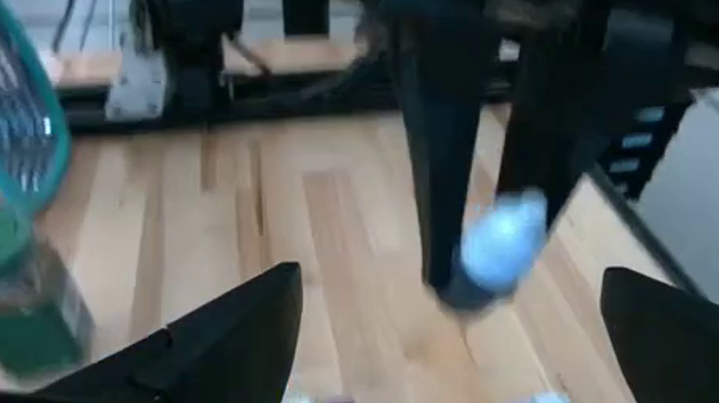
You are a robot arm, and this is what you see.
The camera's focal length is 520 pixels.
<question>On which side, left or right, of the fingers is the held bottle at (x=499, y=249)?</question>
<answer>right</answer>
<question>What is the projected distance from the fingertips to the held bottle at (x=499, y=249) along the approach direction?</question>
<answer>1.2 centimetres</answer>
<question>The held bottle at (x=499, y=249) relative to the end effector axis, up/down, as seen from the wrist camera?</question>
<answer>up 0.3 centimetres</answer>
